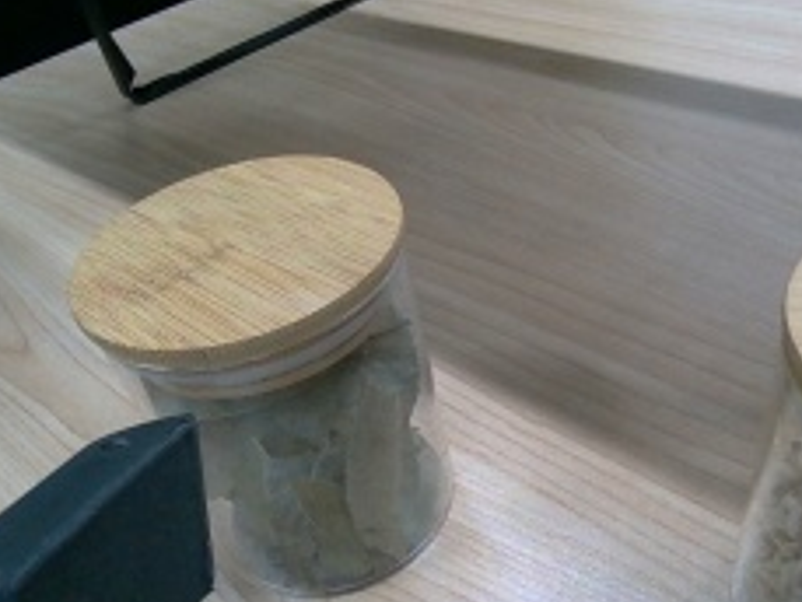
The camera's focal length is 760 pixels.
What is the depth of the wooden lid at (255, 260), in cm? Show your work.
True size ≈ 6.4 cm
Opposite edges: (70, 303), (401, 227)
Apparent size = √((401 - 70)² + (303 - 227)²) = 340 px
Distance = focal length · true size / apparent size = 760 · 6.4 / 340 = 14.3 cm
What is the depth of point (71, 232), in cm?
33.9
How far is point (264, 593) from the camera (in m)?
0.19
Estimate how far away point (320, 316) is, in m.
0.13
